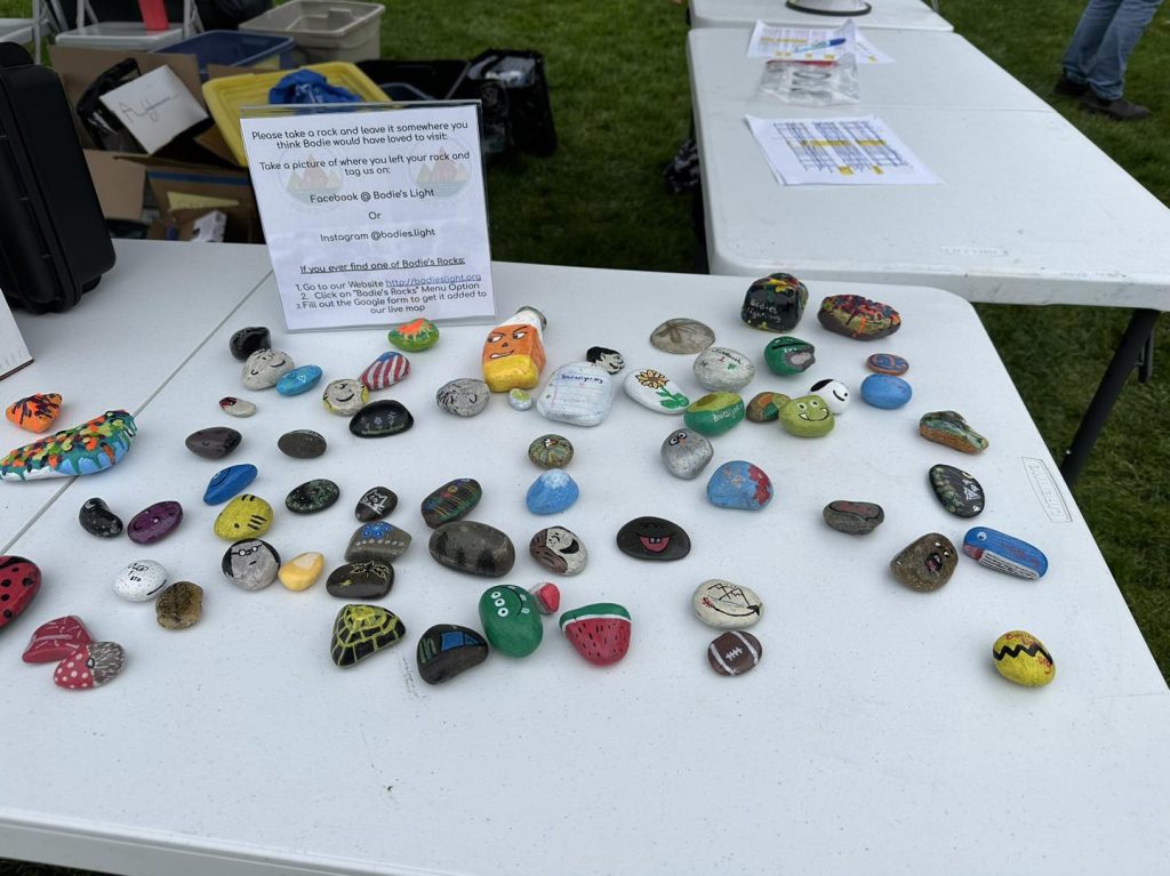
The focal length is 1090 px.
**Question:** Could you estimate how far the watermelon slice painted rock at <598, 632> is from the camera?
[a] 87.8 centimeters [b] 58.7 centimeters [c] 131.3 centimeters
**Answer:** a

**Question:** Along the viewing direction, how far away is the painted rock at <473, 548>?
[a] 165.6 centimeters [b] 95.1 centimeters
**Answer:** b

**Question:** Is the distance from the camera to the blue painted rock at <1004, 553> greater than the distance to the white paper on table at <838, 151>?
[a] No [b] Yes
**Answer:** a

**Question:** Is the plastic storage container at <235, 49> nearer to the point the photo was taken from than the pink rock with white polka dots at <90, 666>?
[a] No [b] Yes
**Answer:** a

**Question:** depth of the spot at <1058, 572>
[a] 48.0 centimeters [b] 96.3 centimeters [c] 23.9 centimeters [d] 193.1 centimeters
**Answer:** b

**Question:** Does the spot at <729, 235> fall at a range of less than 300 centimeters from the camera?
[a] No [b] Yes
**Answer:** b

